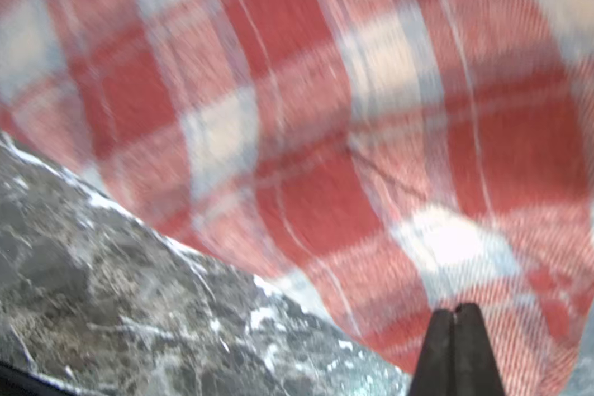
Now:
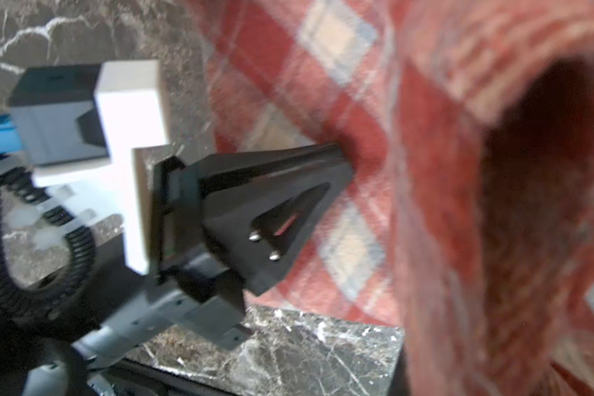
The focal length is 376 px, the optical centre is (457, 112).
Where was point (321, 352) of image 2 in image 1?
[265, 384]
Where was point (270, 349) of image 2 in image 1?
[195, 371]
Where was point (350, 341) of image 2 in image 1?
[308, 375]
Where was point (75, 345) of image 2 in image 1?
out of view
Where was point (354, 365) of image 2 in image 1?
out of view
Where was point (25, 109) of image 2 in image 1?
out of view
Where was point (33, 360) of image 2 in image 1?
out of view
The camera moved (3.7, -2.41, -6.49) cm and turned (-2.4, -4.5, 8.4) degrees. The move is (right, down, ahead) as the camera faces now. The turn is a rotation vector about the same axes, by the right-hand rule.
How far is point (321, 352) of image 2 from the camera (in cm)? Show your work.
Match in image 1: (265, 384)
Lens distortion: small, but non-square pixels can throw off triangulation
Estimated depth: about 31.8 cm
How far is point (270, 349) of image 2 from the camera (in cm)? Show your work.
Match in image 1: (195, 371)
Lens distortion: small, but non-square pixels can throw off triangulation
Estimated depth: about 33.8 cm
